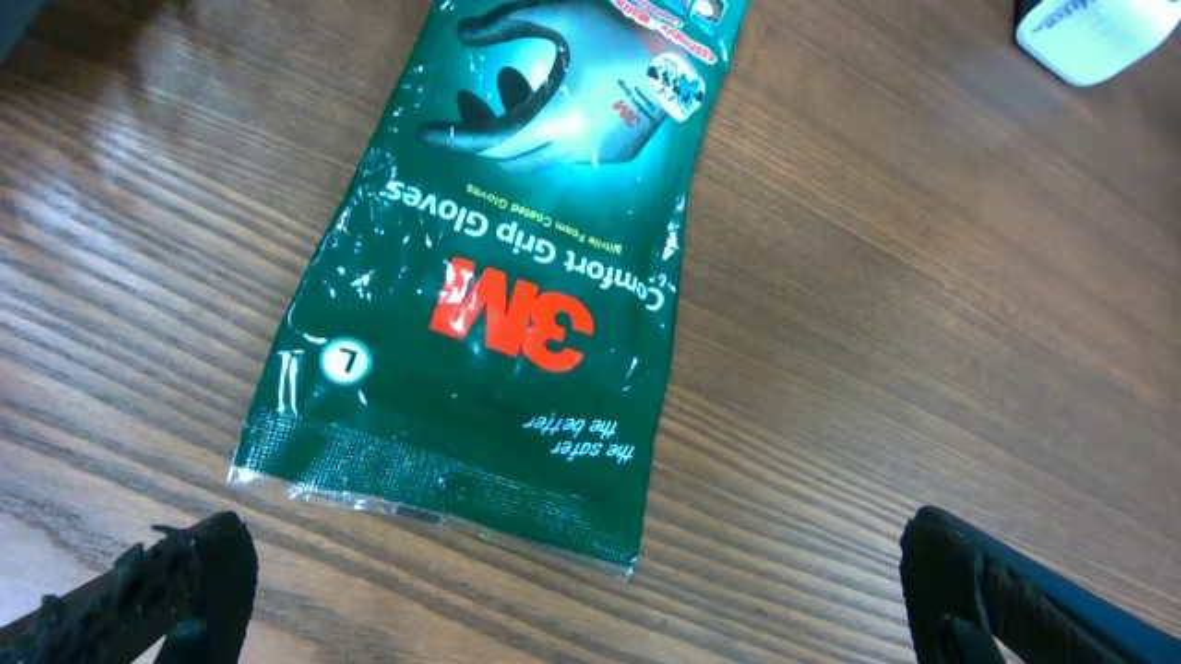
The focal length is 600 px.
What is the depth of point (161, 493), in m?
0.181
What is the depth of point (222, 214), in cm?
20.5
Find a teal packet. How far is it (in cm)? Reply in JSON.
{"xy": [456, 404], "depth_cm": 20.8}
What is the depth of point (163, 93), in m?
0.207
